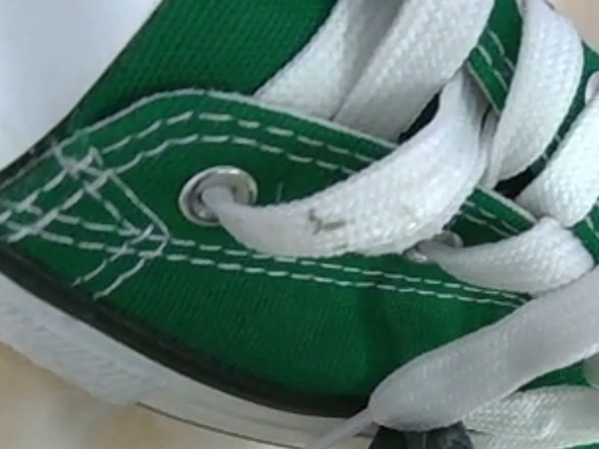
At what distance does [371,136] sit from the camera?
0.11 m

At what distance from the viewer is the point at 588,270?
12.4 centimetres

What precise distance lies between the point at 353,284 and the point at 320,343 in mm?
11

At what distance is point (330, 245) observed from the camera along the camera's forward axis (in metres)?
0.11

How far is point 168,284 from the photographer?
0.12 meters

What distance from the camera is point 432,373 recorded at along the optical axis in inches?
4.85

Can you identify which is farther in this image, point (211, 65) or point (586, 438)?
point (586, 438)

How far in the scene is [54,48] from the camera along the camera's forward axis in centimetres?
10.8

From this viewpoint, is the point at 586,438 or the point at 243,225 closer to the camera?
the point at 243,225

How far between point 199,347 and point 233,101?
3.9 cm

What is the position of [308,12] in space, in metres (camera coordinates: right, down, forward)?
(0.002, -0.026, 0.112)

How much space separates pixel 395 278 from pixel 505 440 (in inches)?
1.32

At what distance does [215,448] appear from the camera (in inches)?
6.00

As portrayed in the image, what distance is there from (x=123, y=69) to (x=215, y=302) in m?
0.03

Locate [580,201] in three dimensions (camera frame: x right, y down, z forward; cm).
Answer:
(4.2, -0.3, 12.3)

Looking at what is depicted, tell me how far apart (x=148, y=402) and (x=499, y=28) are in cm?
7.4

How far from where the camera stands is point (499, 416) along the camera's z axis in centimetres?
13.2

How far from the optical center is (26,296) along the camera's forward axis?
0.11 m

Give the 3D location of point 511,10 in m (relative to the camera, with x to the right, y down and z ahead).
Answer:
(0.029, -0.029, 0.116)

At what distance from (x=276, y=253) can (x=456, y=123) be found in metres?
0.03
